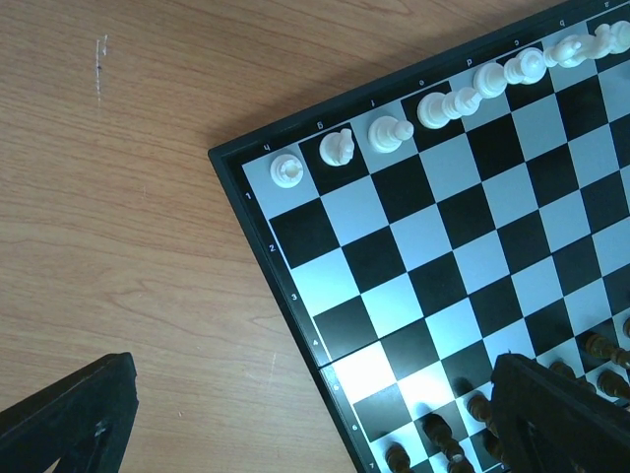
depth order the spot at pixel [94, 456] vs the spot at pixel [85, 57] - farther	The spot at pixel [85, 57].
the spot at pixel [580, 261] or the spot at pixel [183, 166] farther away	The spot at pixel [580, 261].
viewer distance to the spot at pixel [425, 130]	8.7in.
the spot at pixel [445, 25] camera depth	9.1in.
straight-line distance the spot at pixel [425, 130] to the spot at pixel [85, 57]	7.4in.
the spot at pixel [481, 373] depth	10.0in.
